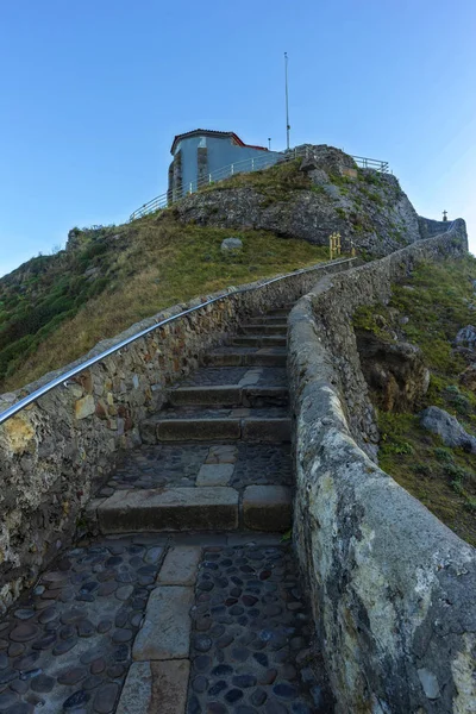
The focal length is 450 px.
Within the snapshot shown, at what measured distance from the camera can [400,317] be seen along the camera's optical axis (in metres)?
13.6

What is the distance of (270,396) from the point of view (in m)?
5.06

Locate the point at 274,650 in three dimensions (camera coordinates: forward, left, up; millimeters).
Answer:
(2078, -168, -1361)

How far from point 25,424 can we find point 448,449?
23.5ft

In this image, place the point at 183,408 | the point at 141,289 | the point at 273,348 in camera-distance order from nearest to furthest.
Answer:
the point at 183,408 → the point at 273,348 → the point at 141,289

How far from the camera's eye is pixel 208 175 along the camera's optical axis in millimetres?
33719

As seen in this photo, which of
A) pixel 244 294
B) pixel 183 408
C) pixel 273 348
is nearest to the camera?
pixel 183 408

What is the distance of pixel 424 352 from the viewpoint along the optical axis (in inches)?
455

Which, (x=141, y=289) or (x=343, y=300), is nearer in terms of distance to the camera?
(x=343, y=300)

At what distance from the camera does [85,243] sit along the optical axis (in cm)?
2753

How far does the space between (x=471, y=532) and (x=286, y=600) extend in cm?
431

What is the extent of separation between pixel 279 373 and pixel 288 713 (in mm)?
4516

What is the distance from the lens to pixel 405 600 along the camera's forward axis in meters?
1.17

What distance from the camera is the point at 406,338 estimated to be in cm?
1220

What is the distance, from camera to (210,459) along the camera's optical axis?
3.97m

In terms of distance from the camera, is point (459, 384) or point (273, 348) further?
point (459, 384)

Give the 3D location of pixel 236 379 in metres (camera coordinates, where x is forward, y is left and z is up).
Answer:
(5.89, 0.02, -0.29)

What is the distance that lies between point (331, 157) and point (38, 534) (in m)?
29.2

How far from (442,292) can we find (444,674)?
17.9 meters

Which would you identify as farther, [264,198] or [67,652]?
[264,198]

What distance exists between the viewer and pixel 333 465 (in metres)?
1.88

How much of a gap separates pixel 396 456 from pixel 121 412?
493 centimetres

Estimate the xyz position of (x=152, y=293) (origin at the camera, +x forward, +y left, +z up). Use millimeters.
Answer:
(12625, 2398, 1794)
